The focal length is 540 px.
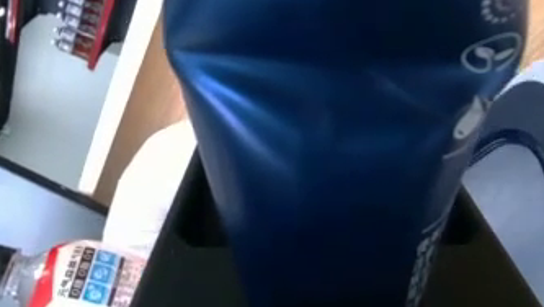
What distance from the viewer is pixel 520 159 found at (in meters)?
0.141

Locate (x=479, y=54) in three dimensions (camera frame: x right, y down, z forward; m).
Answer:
(0.019, -0.009, 0.048)

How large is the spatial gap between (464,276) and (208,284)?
36 mm

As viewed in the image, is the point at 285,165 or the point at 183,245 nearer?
the point at 285,165

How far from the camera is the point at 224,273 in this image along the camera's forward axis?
78mm

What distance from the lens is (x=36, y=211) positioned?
0.631 meters

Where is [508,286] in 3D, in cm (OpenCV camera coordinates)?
(3.3, 1.8, 7.7)

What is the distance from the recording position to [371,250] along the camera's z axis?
6.0cm

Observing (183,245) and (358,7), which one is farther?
(183,245)

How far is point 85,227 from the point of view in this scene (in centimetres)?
63.9

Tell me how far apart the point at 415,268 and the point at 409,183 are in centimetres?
1.3

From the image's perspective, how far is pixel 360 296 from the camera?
64 millimetres

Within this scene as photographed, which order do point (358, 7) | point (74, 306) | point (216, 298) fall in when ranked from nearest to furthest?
point (358, 7) → point (216, 298) → point (74, 306)

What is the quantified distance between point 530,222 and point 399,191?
0.312 feet

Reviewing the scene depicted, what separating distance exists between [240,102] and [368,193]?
0.016 meters

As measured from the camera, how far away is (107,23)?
2323 mm

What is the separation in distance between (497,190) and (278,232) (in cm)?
10.8

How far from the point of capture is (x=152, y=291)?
0.247ft

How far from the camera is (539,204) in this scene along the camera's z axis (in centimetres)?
13.3

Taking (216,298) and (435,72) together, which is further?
(216,298)

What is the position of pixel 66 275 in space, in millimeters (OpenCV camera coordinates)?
(-128, 75, 342)

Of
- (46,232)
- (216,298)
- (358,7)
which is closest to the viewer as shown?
(358,7)

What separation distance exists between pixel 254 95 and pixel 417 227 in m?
0.023
